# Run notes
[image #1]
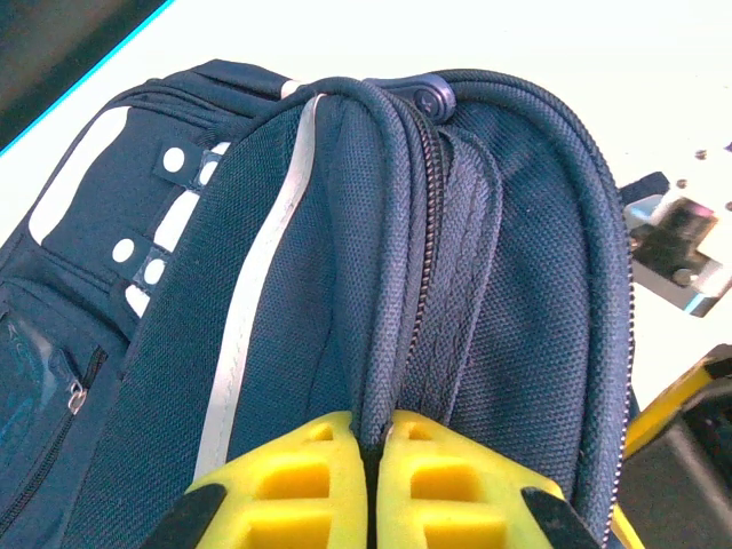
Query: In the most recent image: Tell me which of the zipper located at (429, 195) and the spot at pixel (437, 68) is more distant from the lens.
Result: the spot at pixel (437, 68)
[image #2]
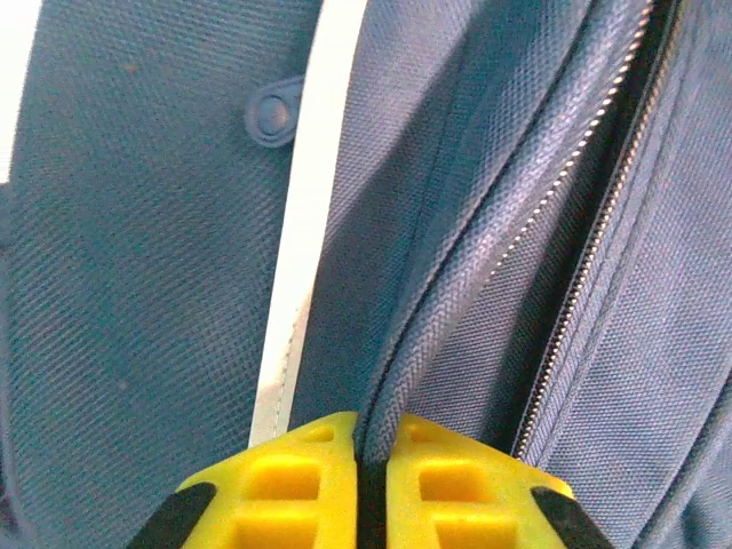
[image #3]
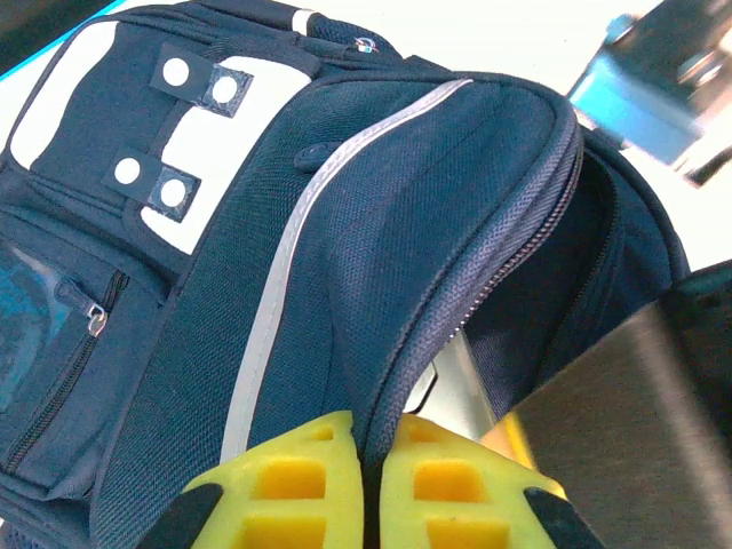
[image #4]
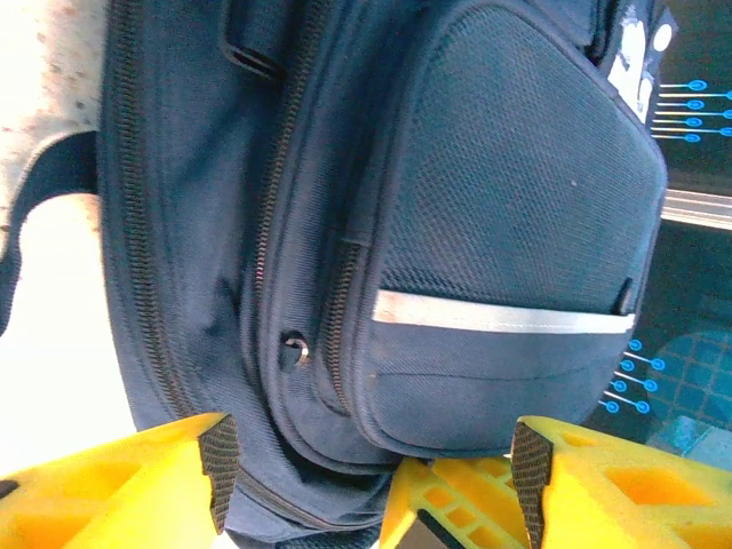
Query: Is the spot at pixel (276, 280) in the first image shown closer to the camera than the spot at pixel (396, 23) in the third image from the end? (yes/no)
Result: no
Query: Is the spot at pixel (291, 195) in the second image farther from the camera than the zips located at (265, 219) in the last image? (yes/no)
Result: no
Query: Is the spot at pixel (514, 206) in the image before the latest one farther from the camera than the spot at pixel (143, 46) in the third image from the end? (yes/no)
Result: no
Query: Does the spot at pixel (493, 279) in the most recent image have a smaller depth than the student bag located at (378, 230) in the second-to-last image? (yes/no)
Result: no
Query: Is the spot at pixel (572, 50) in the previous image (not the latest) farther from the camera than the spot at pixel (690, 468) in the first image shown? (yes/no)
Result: yes
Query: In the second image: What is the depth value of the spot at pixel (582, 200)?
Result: ~8.9 cm
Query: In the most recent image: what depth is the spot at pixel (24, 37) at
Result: ~12.8 cm
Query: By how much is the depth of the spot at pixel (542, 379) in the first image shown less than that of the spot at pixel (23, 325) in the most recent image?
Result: 6.1 cm
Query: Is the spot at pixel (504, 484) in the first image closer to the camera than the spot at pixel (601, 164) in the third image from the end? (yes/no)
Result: yes
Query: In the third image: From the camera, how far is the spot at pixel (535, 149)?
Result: ~9.2 cm
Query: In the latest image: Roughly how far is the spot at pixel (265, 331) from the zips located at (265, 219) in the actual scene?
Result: ~3.5 cm
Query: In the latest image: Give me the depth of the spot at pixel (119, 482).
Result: ~7.1 cm
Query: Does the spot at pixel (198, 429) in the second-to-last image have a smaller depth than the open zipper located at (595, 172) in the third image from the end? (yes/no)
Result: no
